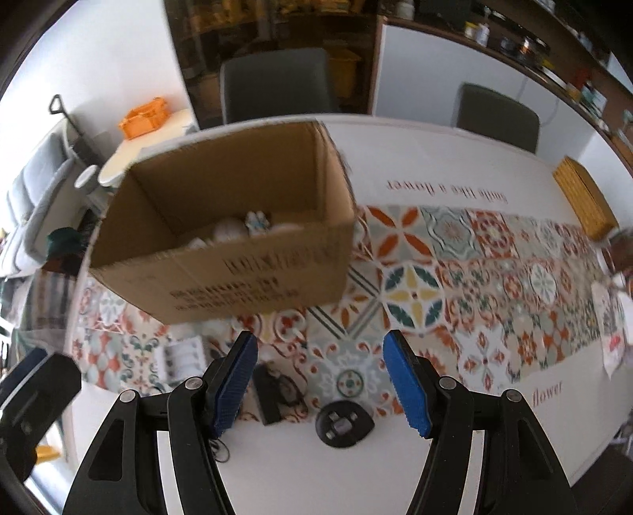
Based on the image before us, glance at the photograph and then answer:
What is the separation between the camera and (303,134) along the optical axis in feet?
0.755

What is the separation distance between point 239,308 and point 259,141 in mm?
181

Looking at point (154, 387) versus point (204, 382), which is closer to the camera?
point (204, 382)

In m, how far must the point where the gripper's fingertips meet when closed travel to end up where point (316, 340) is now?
0.147

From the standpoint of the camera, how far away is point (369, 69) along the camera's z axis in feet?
2.635

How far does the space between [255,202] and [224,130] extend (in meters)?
0.321

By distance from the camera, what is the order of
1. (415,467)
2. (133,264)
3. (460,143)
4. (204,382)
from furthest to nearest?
(460,143)
(415,467)
(133,264)
(204,382)

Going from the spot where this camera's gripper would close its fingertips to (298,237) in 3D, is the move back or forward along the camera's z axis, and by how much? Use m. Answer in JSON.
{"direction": "forward", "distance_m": 0.026}

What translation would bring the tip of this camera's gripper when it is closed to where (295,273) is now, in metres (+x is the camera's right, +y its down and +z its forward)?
(-0.021, -0.036, 0.069)

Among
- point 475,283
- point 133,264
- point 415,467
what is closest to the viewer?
point 133,264

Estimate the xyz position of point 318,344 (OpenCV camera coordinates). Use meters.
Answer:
(-0.002, 0.081, 0.269)

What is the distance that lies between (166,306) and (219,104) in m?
1.189

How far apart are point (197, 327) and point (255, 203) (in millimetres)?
179

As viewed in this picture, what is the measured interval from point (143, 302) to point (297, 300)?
0.546ft

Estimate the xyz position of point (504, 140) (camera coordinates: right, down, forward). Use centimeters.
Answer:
(55.6, -39.9, 49.8)

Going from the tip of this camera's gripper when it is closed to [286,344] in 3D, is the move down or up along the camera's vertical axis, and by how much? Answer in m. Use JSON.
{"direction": "down", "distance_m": 0.045}

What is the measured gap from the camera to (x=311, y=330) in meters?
0.276

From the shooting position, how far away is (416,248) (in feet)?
1.067

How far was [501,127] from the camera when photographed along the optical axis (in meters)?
0.472

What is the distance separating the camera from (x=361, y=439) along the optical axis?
7.96 inches

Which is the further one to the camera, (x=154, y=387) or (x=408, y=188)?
(x=408, y=188)

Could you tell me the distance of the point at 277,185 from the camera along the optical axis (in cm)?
29.0

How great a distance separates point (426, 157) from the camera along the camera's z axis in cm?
42.4

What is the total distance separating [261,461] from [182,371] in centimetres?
14.1

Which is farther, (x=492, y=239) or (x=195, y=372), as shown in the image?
(x=492, y=239)

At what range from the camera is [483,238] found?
1.101 feet

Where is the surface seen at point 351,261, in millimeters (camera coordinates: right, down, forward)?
(41, -15, 317)
